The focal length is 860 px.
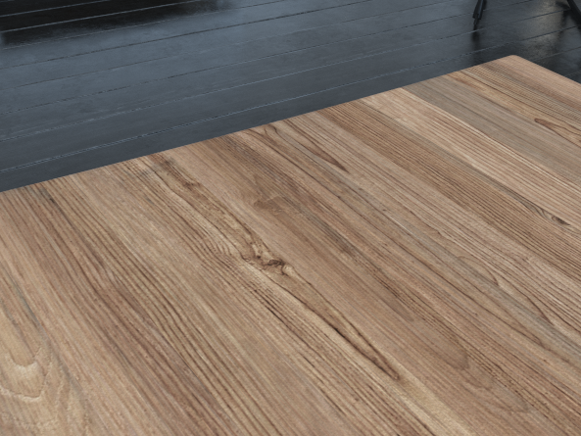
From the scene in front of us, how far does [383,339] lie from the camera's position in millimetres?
838

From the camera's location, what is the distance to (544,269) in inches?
37.1

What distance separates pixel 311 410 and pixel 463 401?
5.2 inches

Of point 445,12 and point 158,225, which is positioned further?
point 445,12

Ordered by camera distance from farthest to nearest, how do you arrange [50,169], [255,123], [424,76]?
[424,76]
[255,123]
[50,169]

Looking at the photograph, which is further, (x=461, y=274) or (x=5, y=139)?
(x=5, y=139)

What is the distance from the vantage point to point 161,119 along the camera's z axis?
108 inches

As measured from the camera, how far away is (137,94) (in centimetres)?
289

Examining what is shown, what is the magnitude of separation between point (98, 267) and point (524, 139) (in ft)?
2.02

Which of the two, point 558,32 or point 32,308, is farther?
point 558,32

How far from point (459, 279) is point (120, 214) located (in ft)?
1.25

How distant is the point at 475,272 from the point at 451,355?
135mm

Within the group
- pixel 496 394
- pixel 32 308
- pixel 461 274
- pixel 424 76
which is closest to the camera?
pixel 496 394

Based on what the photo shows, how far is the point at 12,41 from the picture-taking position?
323cm

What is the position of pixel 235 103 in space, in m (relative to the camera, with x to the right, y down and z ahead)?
(-0.18, -0.38, 2.87)

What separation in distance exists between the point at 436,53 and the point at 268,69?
2.29ft

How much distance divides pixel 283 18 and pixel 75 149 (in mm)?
1359

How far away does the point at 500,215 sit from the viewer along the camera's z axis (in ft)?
3.38

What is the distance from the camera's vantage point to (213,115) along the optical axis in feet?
9.15

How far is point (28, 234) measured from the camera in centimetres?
95

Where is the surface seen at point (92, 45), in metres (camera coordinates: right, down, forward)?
(-0.75, -0.65, 3.23)

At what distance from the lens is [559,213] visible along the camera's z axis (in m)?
1.04

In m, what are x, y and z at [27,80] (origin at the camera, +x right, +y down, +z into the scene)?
(-0.90, -0.47, 2.94)
